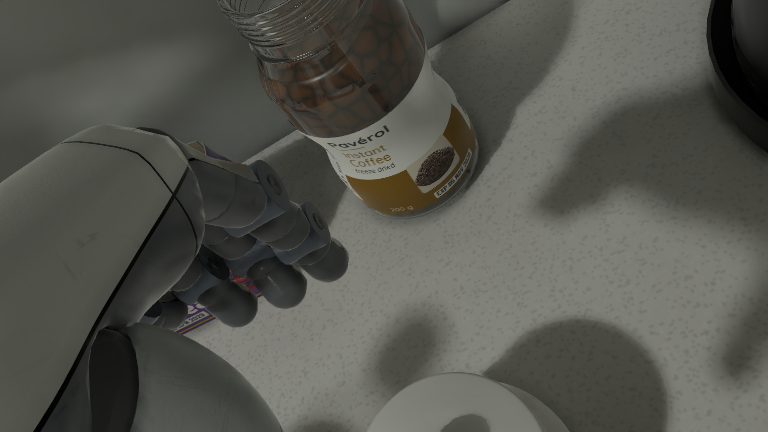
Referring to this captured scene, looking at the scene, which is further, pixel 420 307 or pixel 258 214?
pixel 420 307

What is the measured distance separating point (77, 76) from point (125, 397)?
356mm

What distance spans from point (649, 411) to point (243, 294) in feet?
0.618

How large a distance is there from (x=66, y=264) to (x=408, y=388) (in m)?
0.199

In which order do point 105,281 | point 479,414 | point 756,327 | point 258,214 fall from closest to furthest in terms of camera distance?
point 105,281 → point 258,214 → point 479,414 → point 756,327

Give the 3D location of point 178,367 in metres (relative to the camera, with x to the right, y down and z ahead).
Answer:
(-0.029, 0.021, 0.096)

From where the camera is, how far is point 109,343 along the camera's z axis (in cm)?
9.5

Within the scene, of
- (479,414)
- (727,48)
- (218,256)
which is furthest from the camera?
(727,48)

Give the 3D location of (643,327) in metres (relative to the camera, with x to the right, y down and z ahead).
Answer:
(0.119, 0.051, 0.316)

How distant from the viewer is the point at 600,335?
1.057 ft

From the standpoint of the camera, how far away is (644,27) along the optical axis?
396mm

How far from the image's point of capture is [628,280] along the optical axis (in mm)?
329

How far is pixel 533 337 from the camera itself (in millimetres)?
335

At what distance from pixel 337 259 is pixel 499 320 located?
15.9 cm

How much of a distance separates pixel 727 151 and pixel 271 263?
0.245 m

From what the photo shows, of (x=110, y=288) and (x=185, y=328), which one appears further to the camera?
(x=185, y=328)

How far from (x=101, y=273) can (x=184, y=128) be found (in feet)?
1.217

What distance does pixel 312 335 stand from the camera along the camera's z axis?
39.1 centimetres

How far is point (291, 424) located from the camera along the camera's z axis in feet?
1.211

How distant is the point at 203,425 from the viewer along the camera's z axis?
0.096 m

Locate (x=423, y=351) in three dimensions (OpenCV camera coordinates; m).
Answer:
(0.021, 0.070, 0.357)

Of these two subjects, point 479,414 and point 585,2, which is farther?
point 585,2

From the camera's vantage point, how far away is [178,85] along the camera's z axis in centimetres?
42.5
